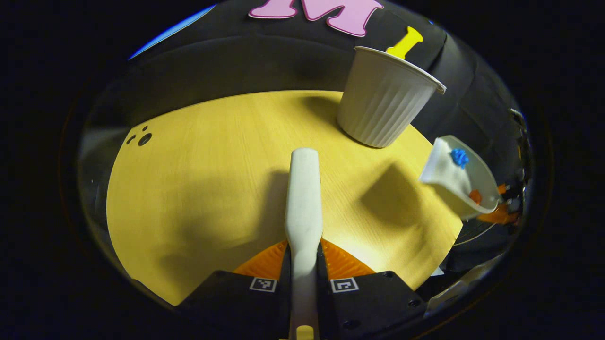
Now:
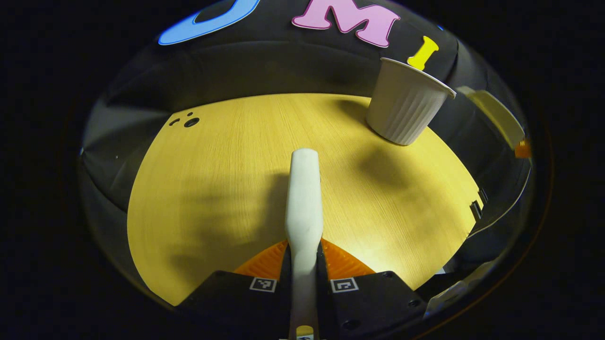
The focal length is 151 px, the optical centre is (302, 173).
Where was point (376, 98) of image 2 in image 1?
[349, 94]
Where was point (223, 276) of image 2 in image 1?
on the gripper
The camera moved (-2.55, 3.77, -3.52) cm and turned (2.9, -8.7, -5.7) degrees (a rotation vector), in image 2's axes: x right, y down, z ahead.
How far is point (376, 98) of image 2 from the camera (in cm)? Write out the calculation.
Same point in image 1: (349, 94)
Lens distortion: too large to triangulate
Estimated depth ≈ 25.6 cm
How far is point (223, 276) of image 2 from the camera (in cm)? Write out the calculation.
Same point in image 1: it moves with the camera, so can't triangulate
Estimated depth ≈ 6.0 cm
